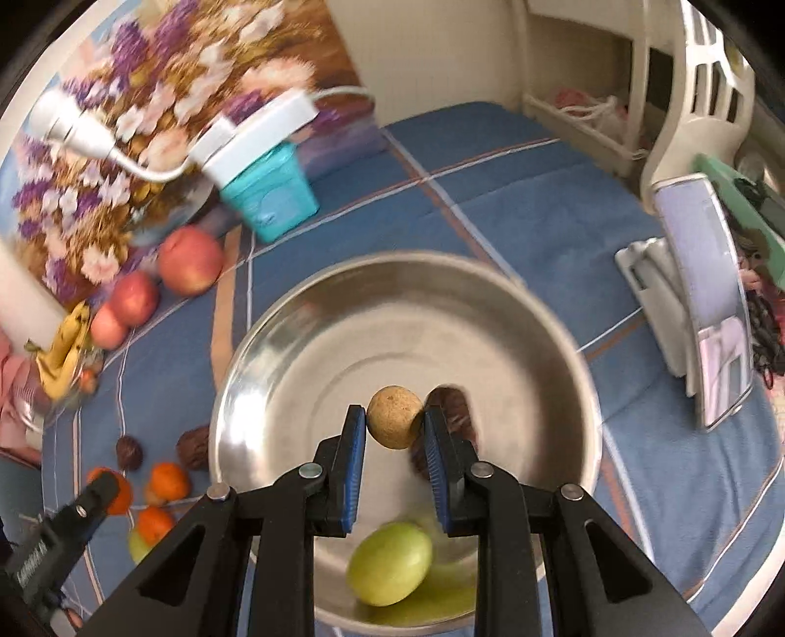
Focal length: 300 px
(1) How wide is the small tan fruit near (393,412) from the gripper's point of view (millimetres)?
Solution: 22
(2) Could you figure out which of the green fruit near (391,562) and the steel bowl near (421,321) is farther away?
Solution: steel bowl
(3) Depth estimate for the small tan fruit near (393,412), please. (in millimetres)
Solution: 115
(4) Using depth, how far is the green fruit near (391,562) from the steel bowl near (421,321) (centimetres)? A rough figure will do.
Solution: 15
